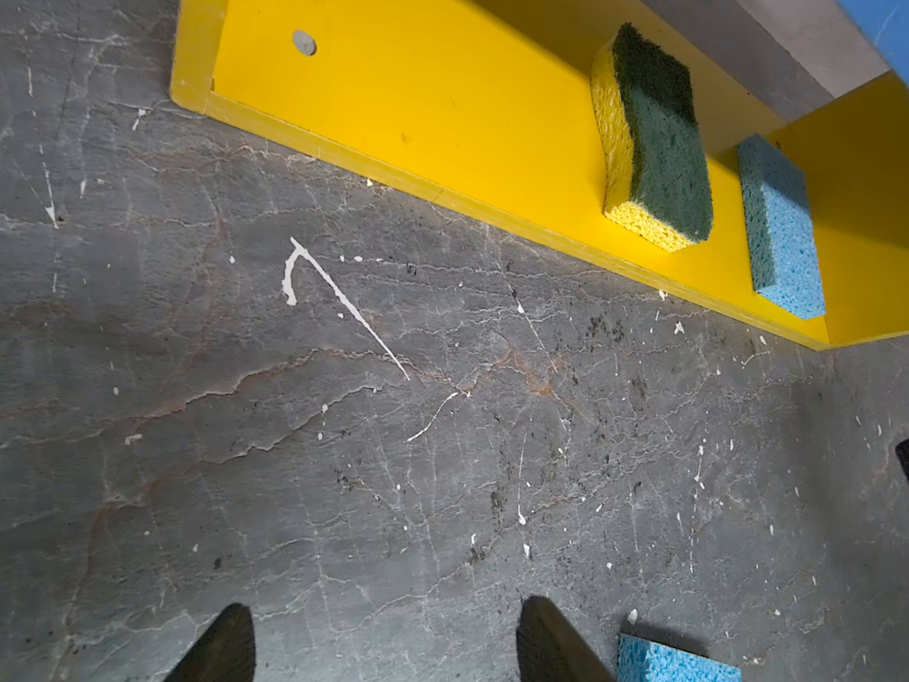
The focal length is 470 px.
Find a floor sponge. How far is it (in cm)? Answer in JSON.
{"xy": [660, 202], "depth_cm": 25.3}
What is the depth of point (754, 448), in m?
0.319
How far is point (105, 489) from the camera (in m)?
0.138
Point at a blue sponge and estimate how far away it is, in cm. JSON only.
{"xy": [780, 237], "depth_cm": 33.9}
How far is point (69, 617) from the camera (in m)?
0.128
